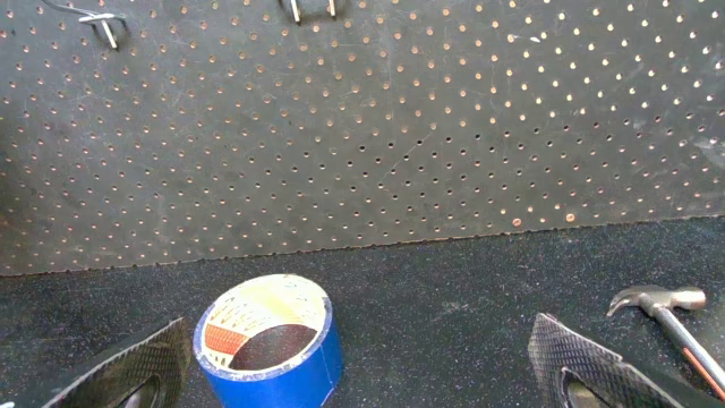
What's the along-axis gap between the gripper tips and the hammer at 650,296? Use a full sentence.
The approach depth from the fingertips to the hammer at 650,296 is about 5 inches.
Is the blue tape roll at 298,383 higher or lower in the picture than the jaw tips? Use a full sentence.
In the picture, the blue tape roll at 298,383 appears lower than the jaw tips.
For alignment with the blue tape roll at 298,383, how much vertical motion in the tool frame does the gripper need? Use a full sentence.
In the end effector's frame, the blue tape roll at 298,383's up/down displacement from the approach line is 5 inches down.
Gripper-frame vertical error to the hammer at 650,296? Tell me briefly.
Move the gripper 4 inches down.
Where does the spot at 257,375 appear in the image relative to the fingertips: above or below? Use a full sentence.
In the image, the spot at 257,375 is below the fingertips.
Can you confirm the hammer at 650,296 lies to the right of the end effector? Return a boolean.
True
